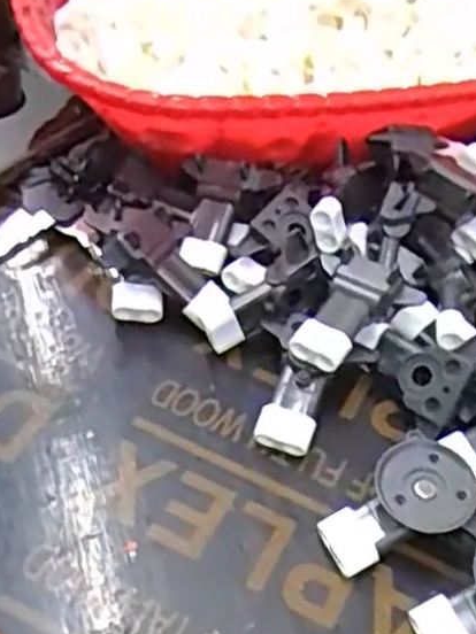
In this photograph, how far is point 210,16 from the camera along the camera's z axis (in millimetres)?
542

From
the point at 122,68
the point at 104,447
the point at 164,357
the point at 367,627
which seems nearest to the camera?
the point at 367,627

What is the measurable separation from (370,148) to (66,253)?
178mm

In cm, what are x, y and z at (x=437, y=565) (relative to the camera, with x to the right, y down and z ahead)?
(8.5, 10.6, 35.7)

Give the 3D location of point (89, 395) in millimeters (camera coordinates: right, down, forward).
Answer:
(-71, 38, 409)

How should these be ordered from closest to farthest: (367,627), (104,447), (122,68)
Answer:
(367,627) < (104,447) < (122,68)

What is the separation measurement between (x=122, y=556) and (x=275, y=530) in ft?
0.216

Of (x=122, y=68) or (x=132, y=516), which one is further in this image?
(x=122, y=68)

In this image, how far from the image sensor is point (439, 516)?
13.79 inches

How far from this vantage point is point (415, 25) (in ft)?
1.777

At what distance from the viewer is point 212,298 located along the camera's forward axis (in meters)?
0.428

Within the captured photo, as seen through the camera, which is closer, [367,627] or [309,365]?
[367,627]

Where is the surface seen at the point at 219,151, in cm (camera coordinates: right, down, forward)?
(-1.0, -9.3, 47.2)

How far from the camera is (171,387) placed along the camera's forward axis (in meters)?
0.412

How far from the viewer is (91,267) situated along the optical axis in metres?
0.460

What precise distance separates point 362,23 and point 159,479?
0.333 meters

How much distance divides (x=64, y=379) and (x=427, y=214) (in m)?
0.202

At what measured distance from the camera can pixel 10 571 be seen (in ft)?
1.149

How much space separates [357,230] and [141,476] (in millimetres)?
185

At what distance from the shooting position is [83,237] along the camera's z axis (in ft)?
1.537

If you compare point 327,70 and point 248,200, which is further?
point 327,70

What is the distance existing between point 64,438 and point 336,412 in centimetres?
12.8

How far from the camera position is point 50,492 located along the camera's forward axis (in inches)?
14.61
